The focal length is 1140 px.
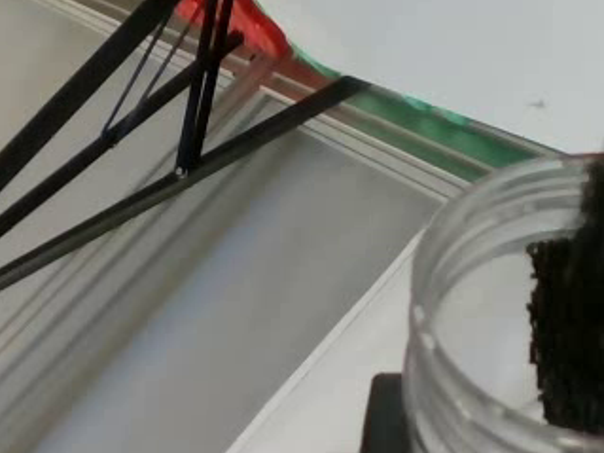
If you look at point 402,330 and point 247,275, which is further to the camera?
point 247,275

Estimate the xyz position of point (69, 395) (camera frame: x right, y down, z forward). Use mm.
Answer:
(-221, 161, 1109)

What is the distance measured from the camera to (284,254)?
3.444 feet

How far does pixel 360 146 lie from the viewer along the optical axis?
1004 millimetres

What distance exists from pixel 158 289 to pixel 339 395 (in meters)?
0.303

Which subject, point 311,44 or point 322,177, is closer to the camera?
point 311,44

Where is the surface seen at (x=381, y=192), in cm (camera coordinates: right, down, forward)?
(7.1, -3.1, 102.0)

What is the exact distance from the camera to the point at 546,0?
46.9 cm

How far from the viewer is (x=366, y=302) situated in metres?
0.938

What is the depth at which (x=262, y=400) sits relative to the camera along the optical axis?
940mm

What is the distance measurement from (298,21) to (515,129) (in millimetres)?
208

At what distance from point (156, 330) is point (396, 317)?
290 mm

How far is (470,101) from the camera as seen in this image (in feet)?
2.076

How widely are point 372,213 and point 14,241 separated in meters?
0.531

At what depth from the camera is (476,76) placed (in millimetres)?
597

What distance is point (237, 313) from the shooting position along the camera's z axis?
3.404 feet

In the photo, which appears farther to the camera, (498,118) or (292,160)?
(292,160)

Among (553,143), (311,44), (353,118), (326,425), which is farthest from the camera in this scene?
(353,118)

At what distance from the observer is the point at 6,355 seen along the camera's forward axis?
3.688 feet

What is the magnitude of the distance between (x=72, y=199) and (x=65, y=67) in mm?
395

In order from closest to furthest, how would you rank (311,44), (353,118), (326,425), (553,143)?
(553,143)
(311,44)
(326,425)
(353,118)

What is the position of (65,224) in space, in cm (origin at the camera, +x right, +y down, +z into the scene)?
(-27.1, -0.2, 133.7)

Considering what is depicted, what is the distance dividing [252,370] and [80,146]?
1.891 ft
